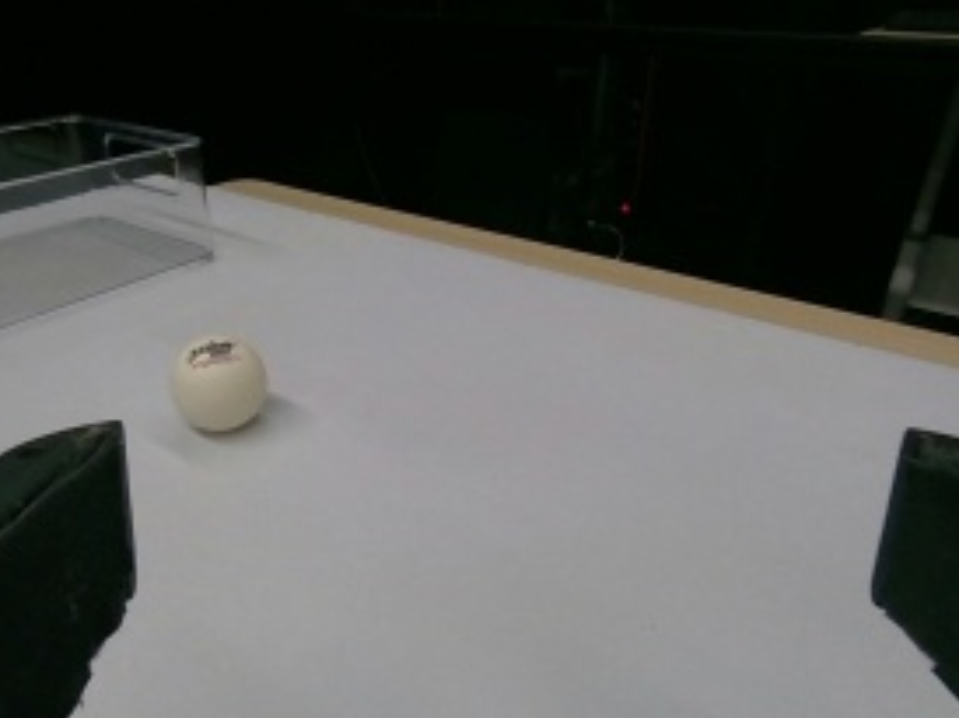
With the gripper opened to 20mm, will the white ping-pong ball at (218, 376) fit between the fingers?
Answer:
no
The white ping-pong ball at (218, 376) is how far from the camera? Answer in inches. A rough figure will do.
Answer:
12in
